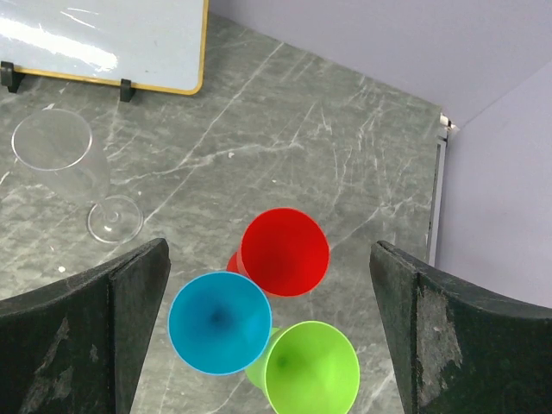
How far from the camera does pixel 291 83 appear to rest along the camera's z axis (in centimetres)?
58.4

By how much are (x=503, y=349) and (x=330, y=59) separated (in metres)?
0.630

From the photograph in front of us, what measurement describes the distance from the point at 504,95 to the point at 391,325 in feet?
1.937

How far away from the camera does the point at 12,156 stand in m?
0.439

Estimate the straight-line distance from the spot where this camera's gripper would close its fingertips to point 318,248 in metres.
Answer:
0.190

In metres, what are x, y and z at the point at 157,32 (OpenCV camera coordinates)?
(-0.177, -0.243, 0.475)

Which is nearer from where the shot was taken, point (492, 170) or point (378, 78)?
point (492, 170)

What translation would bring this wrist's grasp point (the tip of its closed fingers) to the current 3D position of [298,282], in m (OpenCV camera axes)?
(0.019, 0.059, 0.179)

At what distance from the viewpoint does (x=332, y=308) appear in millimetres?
470

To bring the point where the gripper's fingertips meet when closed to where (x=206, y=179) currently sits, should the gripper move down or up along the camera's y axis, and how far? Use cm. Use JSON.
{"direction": "up", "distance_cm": 5.2}

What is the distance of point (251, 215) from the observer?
19.20 inches

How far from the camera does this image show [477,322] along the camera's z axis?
0.072 meters

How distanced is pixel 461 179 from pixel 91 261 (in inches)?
23.10

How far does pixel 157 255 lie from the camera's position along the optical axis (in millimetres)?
131

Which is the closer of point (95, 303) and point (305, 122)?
point (95, 303)

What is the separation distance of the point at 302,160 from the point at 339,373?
31.9 cm

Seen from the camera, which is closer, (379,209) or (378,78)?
(379,209)

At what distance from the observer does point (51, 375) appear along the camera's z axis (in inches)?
2.76

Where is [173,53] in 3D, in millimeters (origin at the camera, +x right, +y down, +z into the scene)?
(-157, -217, 486)

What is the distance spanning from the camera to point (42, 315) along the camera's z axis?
0.067 metres

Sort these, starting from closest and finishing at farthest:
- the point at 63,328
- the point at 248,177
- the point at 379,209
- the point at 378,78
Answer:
the point at 63,328 < the point at 248,177 < the point at 379,209 < the point at 378,78

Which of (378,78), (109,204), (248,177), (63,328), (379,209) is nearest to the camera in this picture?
(63,328)

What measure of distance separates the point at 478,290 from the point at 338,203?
0.439m

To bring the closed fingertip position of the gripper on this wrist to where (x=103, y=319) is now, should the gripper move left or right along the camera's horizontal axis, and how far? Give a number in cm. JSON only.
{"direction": "left", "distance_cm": 4.5}

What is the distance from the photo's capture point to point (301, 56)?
1.996ft

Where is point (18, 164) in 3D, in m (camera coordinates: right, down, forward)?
(-0.345, -0.053, 0.438)
